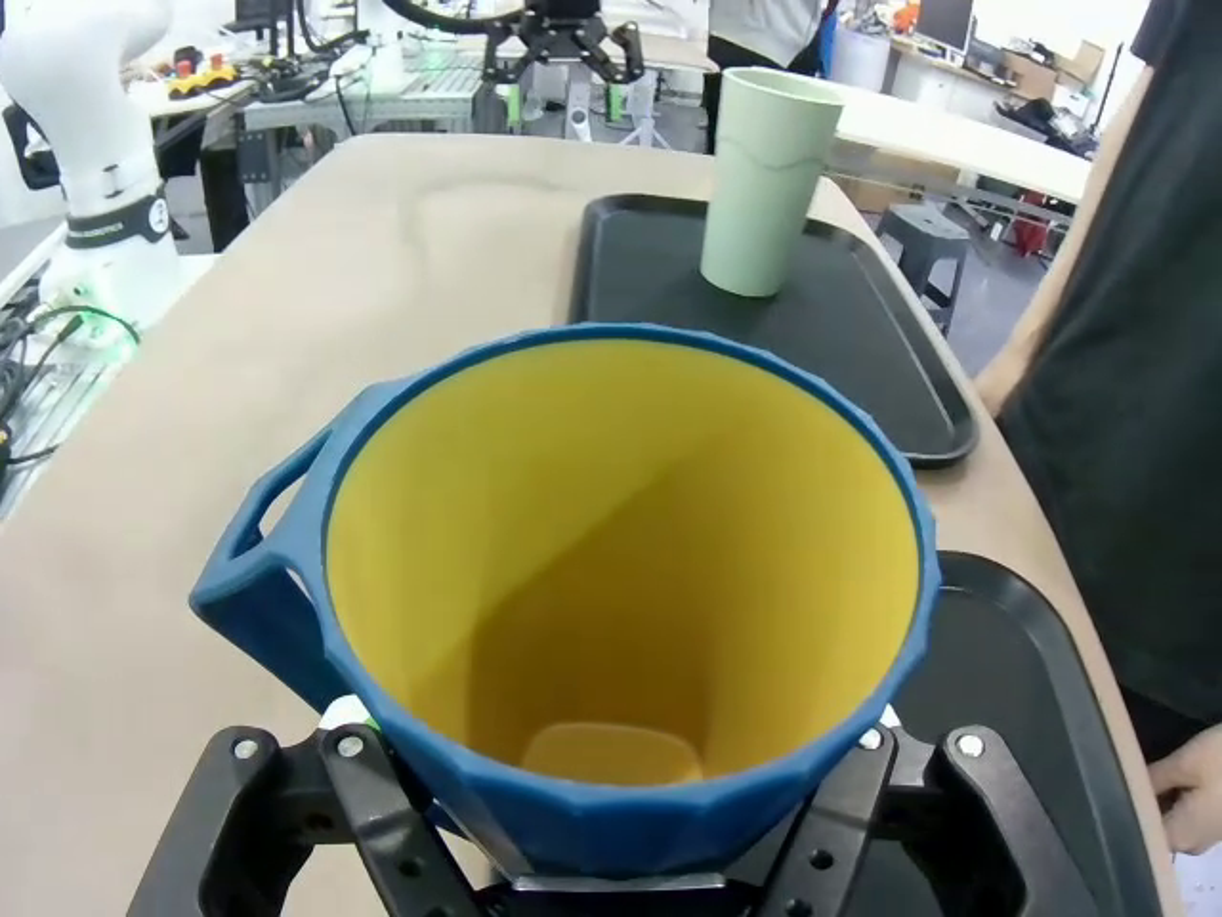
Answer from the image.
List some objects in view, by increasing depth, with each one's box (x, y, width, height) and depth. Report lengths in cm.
- black tray: [848, 552, 313, 365], 28.9 cm
- light green cup: [701, 67, 141, 231], 41.7 cm
- black tray: [571, 195, 407, 273], 50.8 cm
- gray plastic stool: [876, 204, 94, 130], 221.0 cm
- cardboard box: [1056, 40, 50, 46], 301.4 cm
- cardboard box: [1004, 50, 52, 49], 325.8 cm

